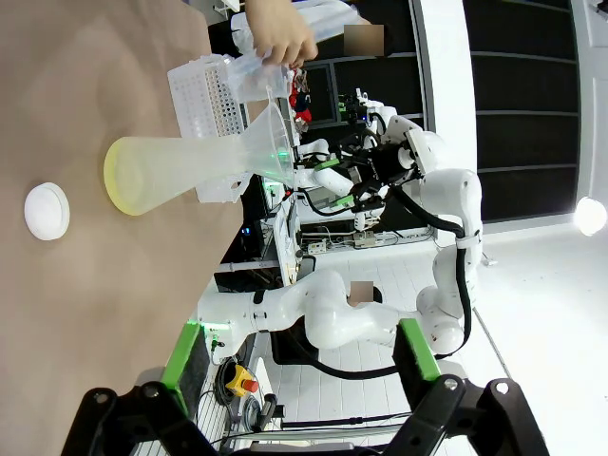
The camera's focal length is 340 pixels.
Distance of pixel 501,148 from the lens?
about 412 cm
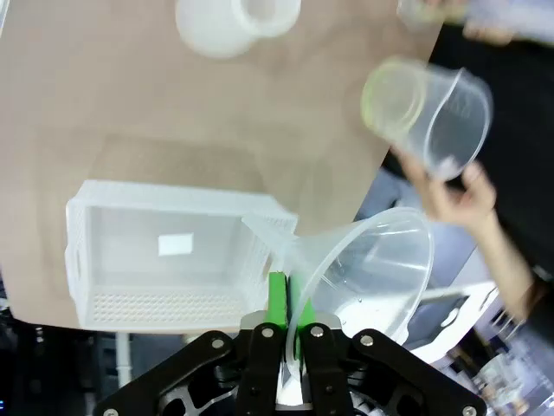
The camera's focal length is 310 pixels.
Distance of pixel 286,321 from the lens?
about 12 cm
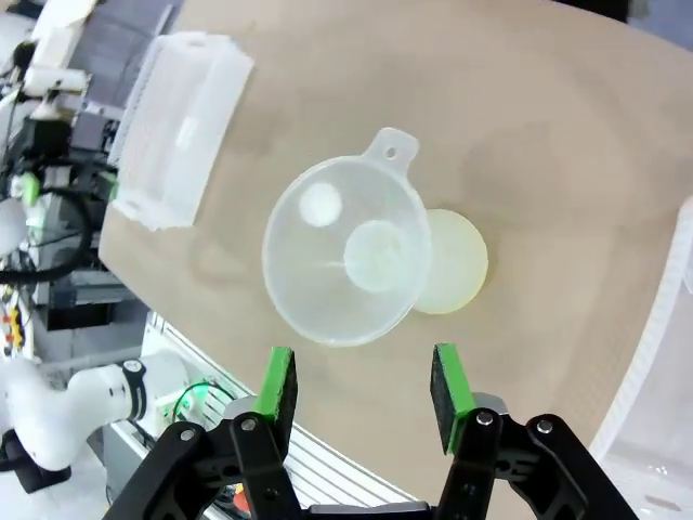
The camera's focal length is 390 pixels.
Distance of pixel 655,377 from the lens?
about 29 cm
